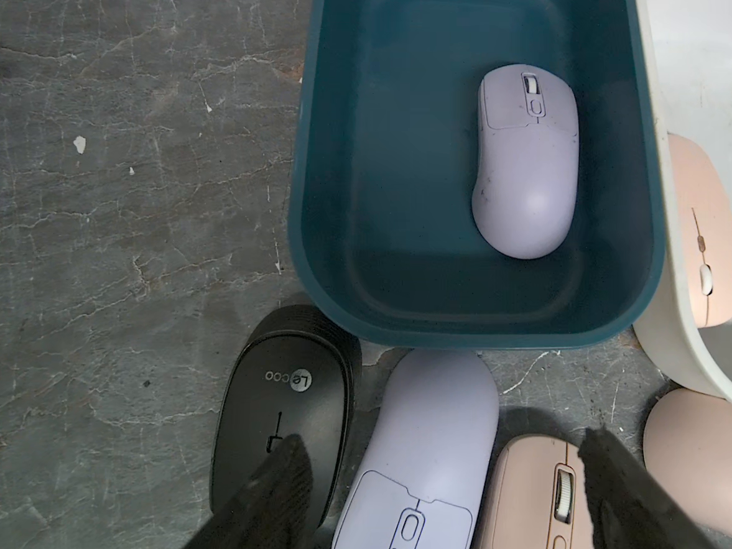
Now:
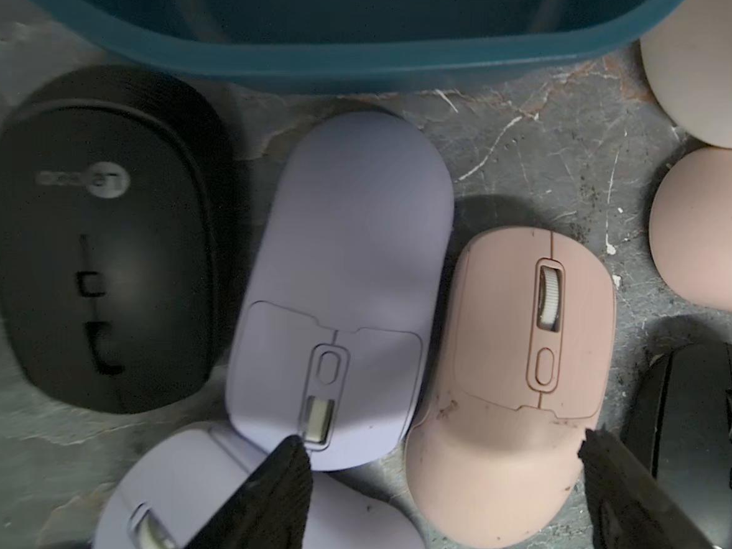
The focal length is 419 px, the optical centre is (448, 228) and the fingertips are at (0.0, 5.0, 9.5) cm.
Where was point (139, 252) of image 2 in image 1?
[307, 427]
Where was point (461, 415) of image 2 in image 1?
out of view
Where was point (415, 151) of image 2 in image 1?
[474, 375]
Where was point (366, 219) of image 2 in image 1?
[443, 421]
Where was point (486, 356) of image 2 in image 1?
[516, 536]
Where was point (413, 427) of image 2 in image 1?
out of view
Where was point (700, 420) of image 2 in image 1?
out of view
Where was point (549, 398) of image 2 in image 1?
out of view
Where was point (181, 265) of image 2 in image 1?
[327, 438]
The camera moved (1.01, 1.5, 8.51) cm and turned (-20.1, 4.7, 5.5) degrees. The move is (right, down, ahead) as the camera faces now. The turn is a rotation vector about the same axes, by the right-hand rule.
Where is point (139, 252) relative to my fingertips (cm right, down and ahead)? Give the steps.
Same point in image 1: (307, 427)
Lens distortion: small
Corrected for the turn = (307, 427) rotated by (20.1, -4.7, -5.5) degrees = (295, 283)
Shift in x = 295 - 139 = 156 px
Pixels from centre = 295 - 448 = -153 px
Depth = (focal length * move right - pixels from centre * move ahead) / shift = (419 * 1.01 - (-153) * 8.51) / 156 = (423.19 - (-1302.03)) / 156 = 1725.22 / 156 = 11.1 cm
Right of the camera = (x - centre x) * depth / focal length = (139 - 448) * 11.1 / 419 = -8.2 cm
Down from the camera = (y - centre y) * depth / focal length = (252 - 228) * 11.1 / 419 = 0.6 cm
From the fingertips = (right, down, depth) - fingertips = (-8.2, 0.6, 11.1) - (0.0, 5.0, 9.5) = (-8.2, -4.4, 1.6) cm
Between the fingers? no
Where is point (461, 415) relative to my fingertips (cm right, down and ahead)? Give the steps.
Same point in image 1: out of view, so can't triangulate
Depth: about 12.7 cm
Right of the camera: about 0.4 cm
Down from the camera: about 5.3 cm
From the fingertips = (right, down, depth) - fingertips = (0.4, 5.3, 12.7) - (0.0, 5.0, 9.5) = (0.4, 0.3, 3.2) cm
Between the fingers? no
